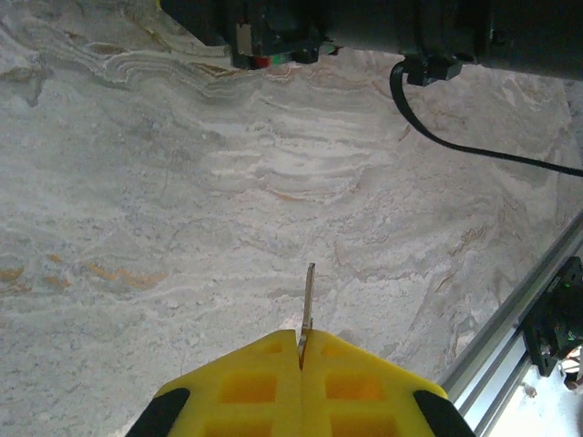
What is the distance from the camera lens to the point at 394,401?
0.060 meters

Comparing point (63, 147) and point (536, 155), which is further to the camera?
point (536, 155)

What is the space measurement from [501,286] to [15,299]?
398 mm

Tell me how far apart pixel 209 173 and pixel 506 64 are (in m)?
0.138

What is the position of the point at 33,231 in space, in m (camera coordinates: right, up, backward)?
(-0.103, -0.005, -0.139)

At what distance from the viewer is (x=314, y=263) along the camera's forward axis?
222 mm

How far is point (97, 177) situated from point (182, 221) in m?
0.042

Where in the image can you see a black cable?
[474, 150]

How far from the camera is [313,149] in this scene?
0.232m

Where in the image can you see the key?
(309, 296)

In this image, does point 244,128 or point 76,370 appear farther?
point 244,128

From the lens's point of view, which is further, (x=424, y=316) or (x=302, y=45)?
(x=424, y=316)

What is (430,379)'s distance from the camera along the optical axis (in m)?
0.280

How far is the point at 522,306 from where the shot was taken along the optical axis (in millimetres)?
395

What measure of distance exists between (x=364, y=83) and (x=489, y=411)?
0.315 metres

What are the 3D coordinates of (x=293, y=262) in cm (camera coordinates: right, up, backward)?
(-0.1, -2.6, -21.3)

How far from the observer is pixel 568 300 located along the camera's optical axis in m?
0.423

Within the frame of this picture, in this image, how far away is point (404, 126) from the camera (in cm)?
29.5

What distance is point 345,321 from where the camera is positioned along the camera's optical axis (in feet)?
0.763
